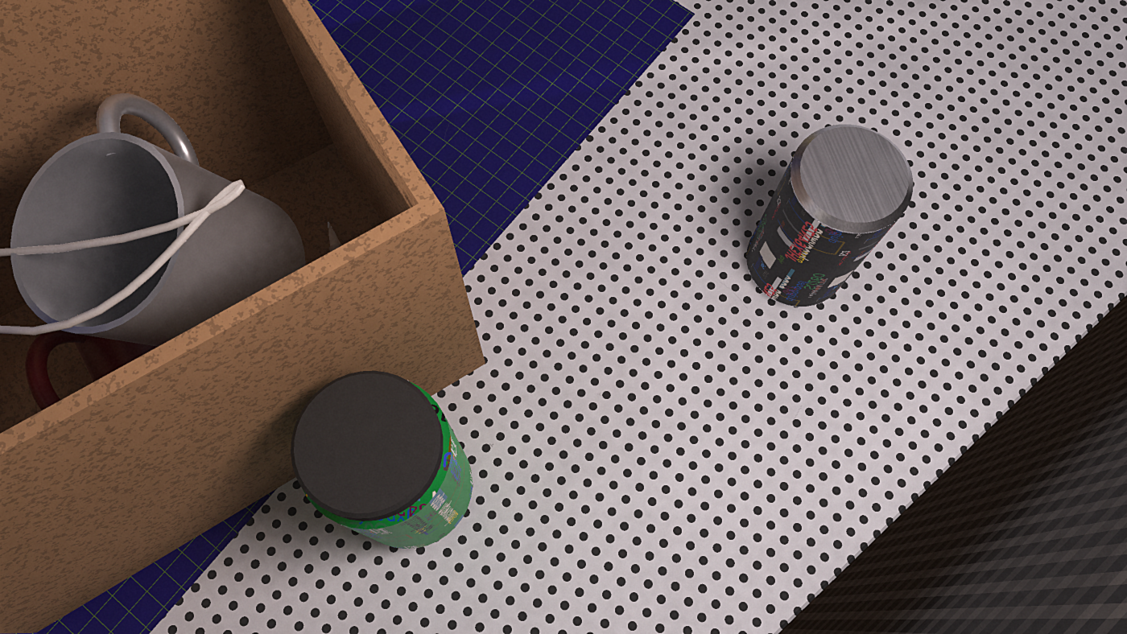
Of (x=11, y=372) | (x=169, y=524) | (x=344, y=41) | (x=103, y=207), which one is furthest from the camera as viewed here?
(x=344, y=41)

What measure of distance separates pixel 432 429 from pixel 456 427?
0.144 meters

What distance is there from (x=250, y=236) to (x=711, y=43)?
1.235 feet

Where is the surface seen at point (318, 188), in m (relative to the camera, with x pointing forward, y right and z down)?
(0.589, -0.167, -0.087)

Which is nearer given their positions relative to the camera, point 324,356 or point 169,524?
point 324,356

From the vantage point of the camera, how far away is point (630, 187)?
59.6cm

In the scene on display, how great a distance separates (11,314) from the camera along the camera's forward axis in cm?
55.7

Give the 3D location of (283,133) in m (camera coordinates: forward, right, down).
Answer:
(0.563, -0.182, -0.119)

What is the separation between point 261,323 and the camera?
0.339 meters

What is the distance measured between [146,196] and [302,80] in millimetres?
131

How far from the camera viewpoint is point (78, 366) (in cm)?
54.6

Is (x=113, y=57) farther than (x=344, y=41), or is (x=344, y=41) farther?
(x=344, y=41)

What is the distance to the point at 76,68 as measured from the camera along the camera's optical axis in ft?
1.413

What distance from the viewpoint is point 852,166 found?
46.4 cm

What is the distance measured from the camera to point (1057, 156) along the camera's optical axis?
0.607m

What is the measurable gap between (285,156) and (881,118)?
1.365 ft

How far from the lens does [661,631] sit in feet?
1.641
